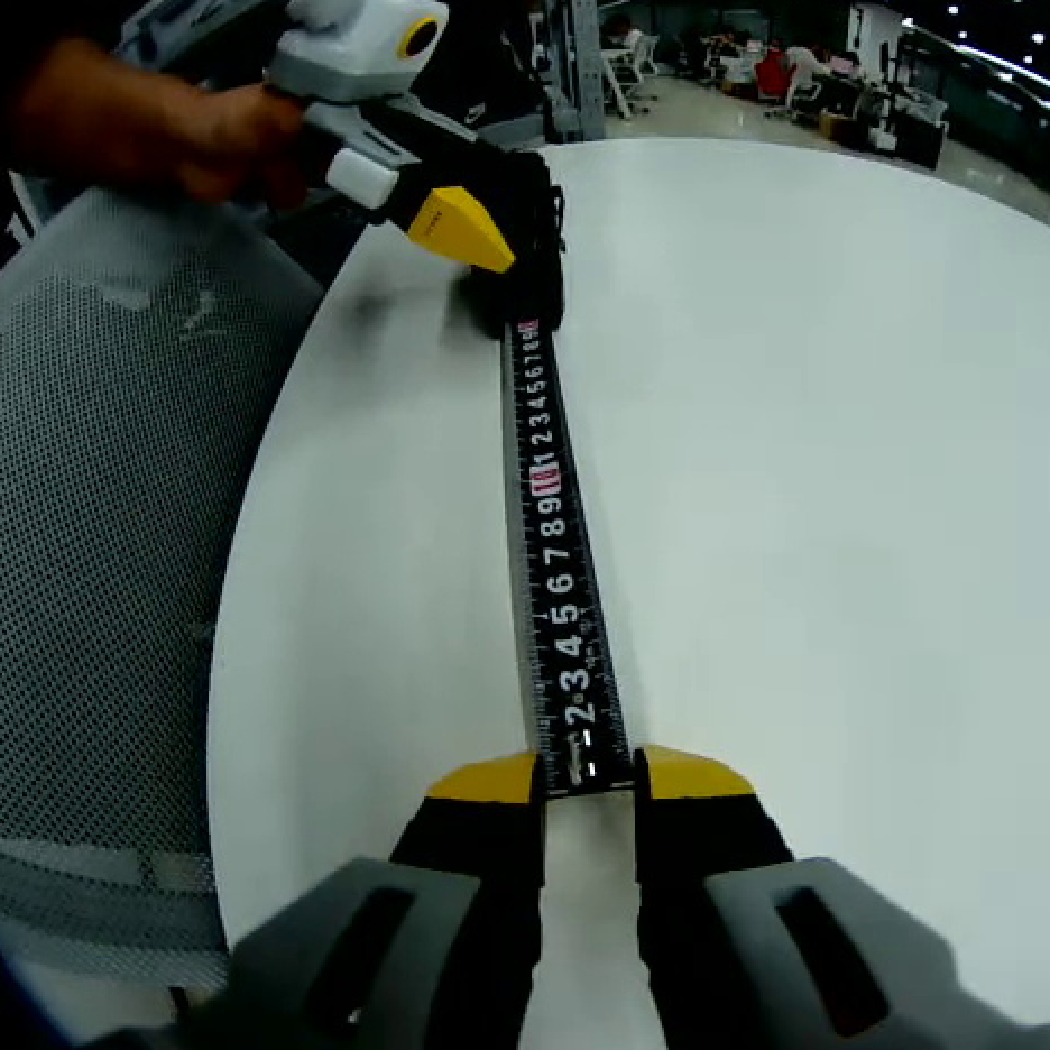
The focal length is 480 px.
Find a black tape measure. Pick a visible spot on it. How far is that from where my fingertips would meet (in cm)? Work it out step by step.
Where the fingertips would meet: at (608, 744), depth ~ 12.5 cm
Black tape measure: at (582, 745), depth ~ 11.4 cm
Ahead = object depth - fingertip depth = 11.4 - 12.5 = -1.1 cm
Right of the fingertips ~ -0.7 cm
Down from the fingertips ~ -0.6 cm
Distance = sqrt(ahead**2 + right**2 + down**2) = sqrt((-1.1)**2 + (-0.7)**2 + (-0.6)**2) = 1.4 cm
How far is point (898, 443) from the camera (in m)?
0.184
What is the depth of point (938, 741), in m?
0.121
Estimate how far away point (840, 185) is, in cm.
36.1
